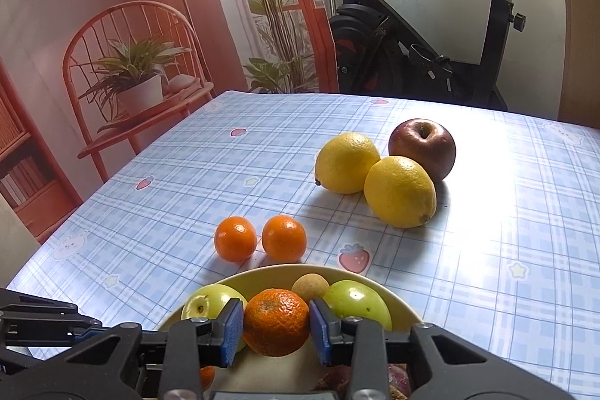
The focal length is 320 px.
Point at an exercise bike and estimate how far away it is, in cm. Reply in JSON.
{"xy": [382, 57], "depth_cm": 100.9}
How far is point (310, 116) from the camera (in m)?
0.461
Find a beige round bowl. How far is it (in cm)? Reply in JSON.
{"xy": [296, 372], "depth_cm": 18.7}
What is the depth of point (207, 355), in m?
0.091
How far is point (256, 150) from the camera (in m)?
0.418
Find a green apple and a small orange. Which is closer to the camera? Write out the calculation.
Green apple: pixel (349, 298), depth ≈ 17.1 cm
Small orange: pixel (275, 321), depth ≈ 12.5 cm
Comparison: 12.5 < 17.1
Answer: small orange
